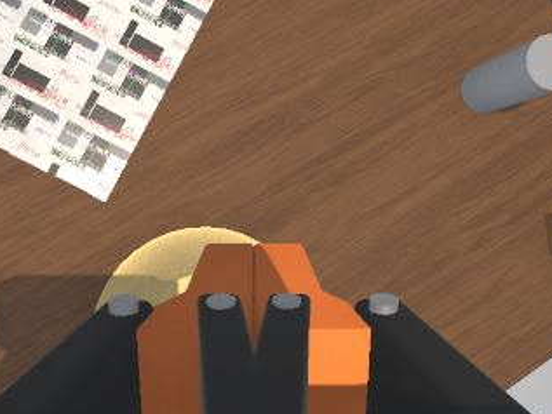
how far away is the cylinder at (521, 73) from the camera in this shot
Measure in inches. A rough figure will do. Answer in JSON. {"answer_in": 18}
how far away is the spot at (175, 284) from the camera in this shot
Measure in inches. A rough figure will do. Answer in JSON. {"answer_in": 19}
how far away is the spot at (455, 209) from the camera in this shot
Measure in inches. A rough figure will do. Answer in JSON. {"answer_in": 21}
